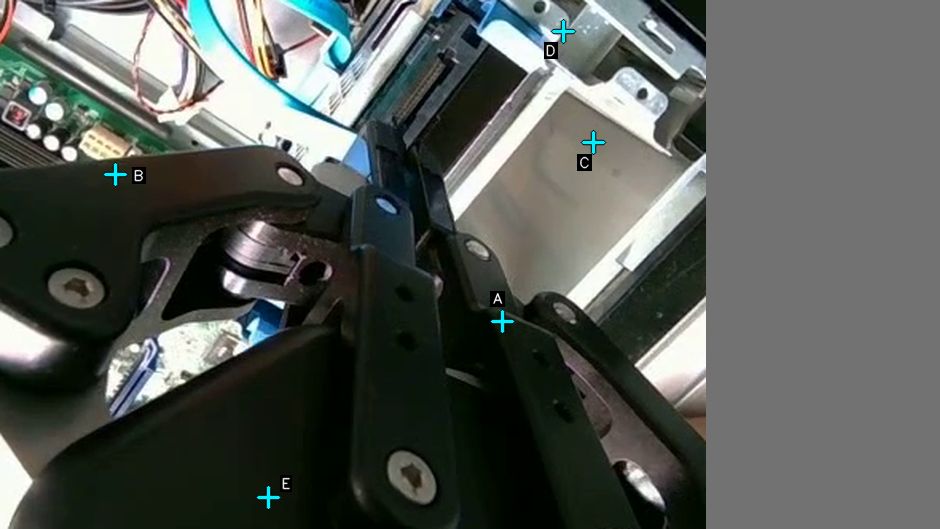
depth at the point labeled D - 0.148 m
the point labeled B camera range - 0.091 m
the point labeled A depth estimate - 0.100 m
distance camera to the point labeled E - 0.067 m
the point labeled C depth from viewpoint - 0.238 m
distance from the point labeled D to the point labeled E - 0.129 m
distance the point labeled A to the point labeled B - 0.063 m
